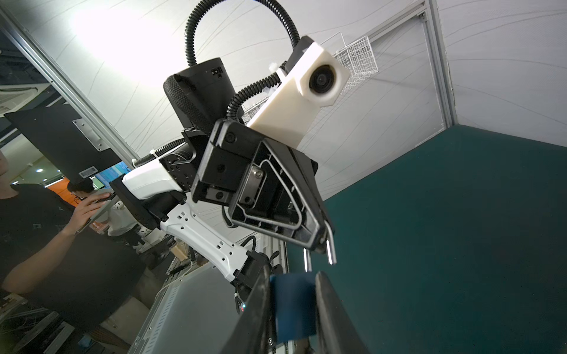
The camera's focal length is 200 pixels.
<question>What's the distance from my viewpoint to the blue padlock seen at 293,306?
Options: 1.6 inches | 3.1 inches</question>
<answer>3.1 inches</answer>
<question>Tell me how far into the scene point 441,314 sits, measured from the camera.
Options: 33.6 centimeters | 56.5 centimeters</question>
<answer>33.6 centimeters</answer>
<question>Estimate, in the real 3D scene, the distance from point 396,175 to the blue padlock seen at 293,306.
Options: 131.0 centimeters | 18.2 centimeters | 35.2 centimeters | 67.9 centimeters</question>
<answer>67.9 centimeters</answer>
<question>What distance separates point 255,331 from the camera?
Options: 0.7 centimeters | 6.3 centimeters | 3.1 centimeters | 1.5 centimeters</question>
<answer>6.3 centimeters</answer>
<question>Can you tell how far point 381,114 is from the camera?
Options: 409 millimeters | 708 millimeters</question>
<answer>708 millimeters</answer>
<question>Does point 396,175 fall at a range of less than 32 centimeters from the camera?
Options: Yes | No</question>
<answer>No</answer>
